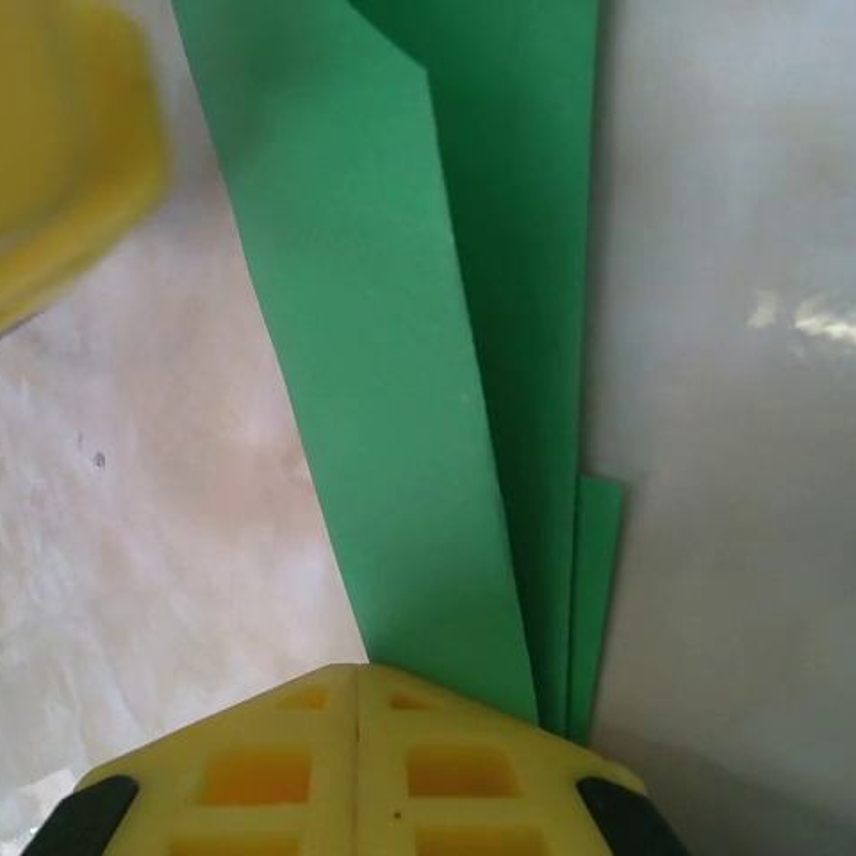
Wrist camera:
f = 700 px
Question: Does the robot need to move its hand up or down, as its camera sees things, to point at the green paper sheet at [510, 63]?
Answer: up

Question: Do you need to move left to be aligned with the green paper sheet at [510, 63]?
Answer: no

